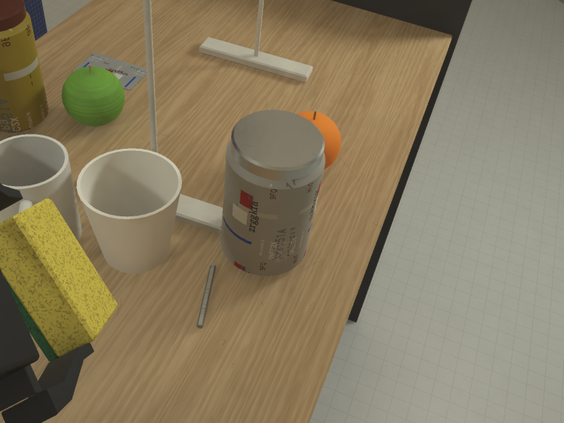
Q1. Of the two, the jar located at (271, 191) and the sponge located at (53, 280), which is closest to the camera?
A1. The sponge

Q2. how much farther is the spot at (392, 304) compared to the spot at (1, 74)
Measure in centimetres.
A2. 98.6cm

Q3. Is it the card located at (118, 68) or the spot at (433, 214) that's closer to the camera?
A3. The card located at (118, 68)

